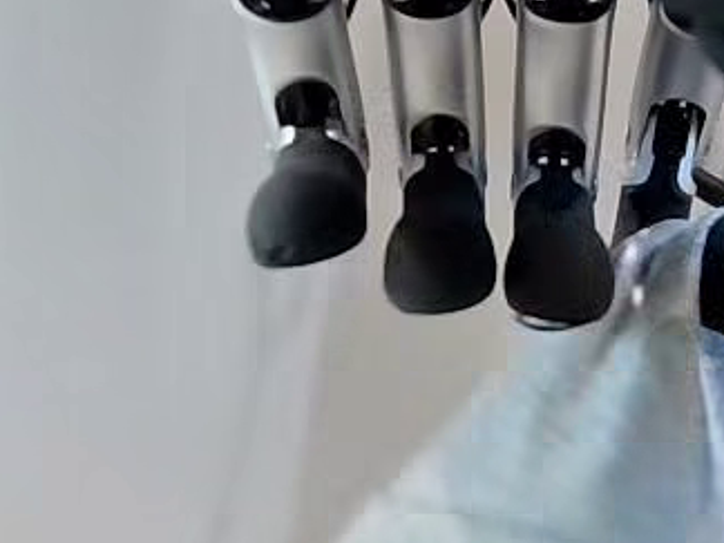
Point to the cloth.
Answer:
(649, 506)

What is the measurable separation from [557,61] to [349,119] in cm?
4.1

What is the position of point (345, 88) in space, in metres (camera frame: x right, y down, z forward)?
(-0.003, -0.034, 0.130)

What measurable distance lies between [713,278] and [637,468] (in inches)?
2.29

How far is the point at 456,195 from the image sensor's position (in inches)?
5.52

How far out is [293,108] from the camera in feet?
0.424

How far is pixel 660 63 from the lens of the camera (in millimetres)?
126

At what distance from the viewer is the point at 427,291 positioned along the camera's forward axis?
13.7 cm

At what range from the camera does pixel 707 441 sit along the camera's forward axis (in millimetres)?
145

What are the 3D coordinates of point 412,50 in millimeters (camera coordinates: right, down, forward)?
(10, -42, 132)

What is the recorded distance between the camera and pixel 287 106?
0.424ft

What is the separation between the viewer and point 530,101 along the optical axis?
5.24 inches

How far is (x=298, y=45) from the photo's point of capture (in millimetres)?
122
